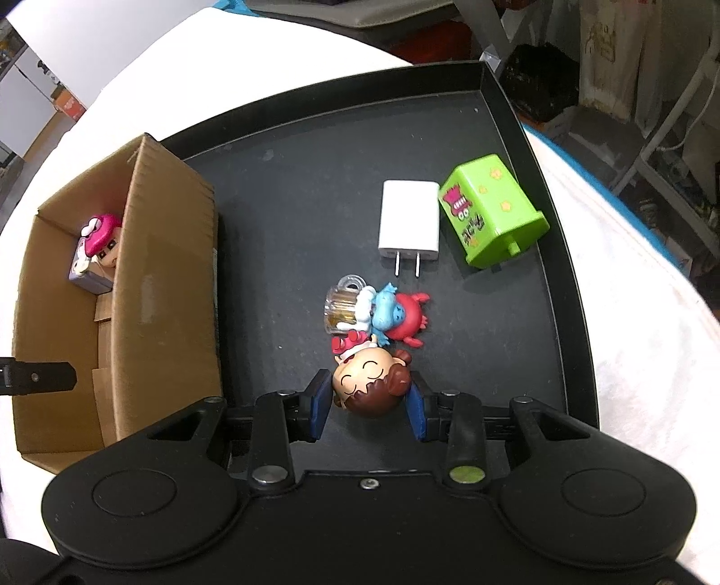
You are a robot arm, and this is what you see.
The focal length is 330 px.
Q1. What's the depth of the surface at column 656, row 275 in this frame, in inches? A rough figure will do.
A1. 7

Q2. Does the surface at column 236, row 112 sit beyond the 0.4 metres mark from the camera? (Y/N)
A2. N

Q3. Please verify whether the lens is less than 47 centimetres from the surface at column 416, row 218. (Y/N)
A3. Y

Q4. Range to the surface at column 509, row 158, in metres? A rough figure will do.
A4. 0.22

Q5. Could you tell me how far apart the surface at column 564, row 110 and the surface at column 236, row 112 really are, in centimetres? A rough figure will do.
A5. 56

